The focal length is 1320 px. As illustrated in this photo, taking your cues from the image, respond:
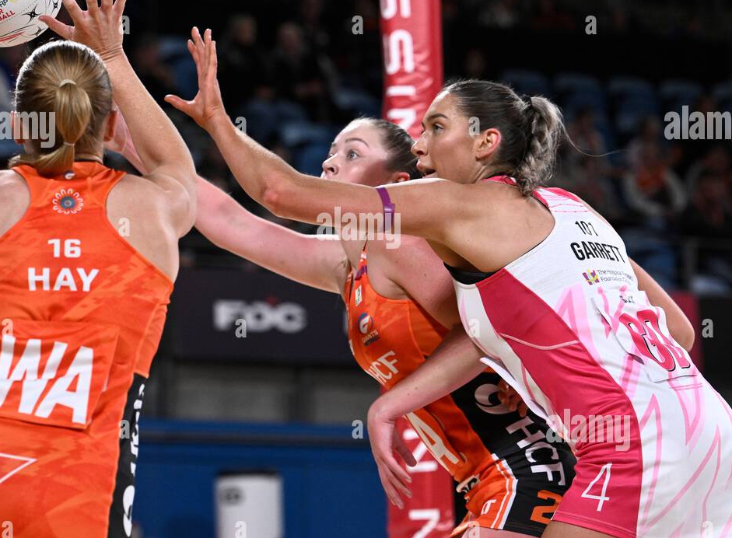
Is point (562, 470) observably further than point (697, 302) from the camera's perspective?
No

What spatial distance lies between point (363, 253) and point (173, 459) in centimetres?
558

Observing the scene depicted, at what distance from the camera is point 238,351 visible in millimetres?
10278

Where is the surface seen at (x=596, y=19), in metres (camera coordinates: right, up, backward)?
(3.05, 3.32, -17.47)

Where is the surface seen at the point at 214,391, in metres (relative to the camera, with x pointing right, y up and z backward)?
(-1.20, -0.97, -10.42)

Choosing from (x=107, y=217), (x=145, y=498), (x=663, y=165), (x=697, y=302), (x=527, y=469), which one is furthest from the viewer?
(x=663, y=165)

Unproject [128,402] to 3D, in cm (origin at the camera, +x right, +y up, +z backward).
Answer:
(-57, -32, -318)

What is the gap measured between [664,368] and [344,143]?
5.05 ft

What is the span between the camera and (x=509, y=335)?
3466 millimetres

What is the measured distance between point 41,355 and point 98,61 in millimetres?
753

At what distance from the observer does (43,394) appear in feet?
9.92

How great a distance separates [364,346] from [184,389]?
6377 mm

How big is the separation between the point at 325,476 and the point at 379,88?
553cm

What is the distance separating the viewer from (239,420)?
10.4 meters

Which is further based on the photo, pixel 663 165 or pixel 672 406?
pixel 663 165

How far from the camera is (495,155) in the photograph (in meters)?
3.72

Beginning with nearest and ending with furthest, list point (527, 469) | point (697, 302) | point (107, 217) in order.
point (107, 217), point (527, 469), point (697, 302)

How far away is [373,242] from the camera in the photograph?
398 cm

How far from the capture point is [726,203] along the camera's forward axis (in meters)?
13.9

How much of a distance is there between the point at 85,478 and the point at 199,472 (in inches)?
258

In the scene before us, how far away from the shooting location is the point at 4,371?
9.95 feet

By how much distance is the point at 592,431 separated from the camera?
11.0 ft
